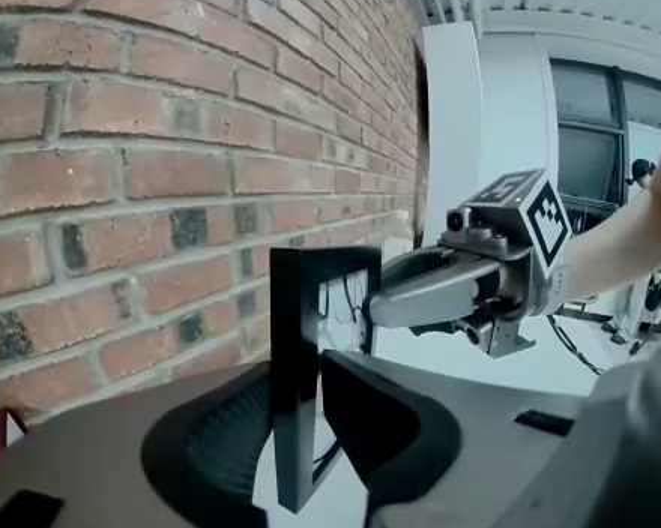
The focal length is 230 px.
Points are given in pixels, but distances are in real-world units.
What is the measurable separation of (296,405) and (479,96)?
1.323 meters

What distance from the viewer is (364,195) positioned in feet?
1.877

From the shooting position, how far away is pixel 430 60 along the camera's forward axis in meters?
0.858

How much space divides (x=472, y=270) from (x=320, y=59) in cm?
42.7

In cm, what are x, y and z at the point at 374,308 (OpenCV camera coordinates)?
(3.1, 3.1, 15.7)

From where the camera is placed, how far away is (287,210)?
1.106ft

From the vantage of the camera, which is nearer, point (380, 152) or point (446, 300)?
point (446, 300)

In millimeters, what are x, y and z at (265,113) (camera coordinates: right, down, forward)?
(-83, -202, 254)

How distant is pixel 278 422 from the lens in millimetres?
102

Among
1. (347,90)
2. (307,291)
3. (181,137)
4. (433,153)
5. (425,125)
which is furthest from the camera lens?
(425,125)

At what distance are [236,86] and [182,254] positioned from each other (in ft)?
0.689

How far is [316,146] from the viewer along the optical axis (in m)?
0.362

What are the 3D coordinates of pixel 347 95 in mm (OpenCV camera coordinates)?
(47, -365, 417)

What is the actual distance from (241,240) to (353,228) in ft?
1.090

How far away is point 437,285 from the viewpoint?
0.495ft

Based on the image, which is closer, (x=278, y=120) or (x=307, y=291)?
(x=307, y=291)

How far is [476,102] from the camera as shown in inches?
32.81

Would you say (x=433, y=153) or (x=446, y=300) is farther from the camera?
(x=433, y=153)

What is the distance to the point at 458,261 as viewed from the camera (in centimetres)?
17.4

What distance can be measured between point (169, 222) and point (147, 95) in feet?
0.417

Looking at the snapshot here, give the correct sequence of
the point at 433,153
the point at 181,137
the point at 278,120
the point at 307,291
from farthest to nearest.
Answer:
the point at 433,153
the point at 278,120
the point at 181,137
the point at 307,291

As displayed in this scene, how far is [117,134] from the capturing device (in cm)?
12.3

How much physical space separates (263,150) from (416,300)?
0.257m
